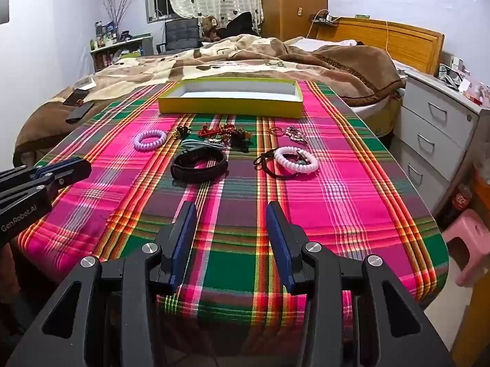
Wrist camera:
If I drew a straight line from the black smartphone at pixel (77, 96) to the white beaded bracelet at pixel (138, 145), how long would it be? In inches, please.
30
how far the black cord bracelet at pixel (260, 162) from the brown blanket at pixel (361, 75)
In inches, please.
33
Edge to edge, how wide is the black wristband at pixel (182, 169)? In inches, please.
3
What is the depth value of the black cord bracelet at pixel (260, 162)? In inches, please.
10
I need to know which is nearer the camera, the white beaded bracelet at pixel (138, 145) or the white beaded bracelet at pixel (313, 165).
white beaded bracelet at pixel (313, 165)
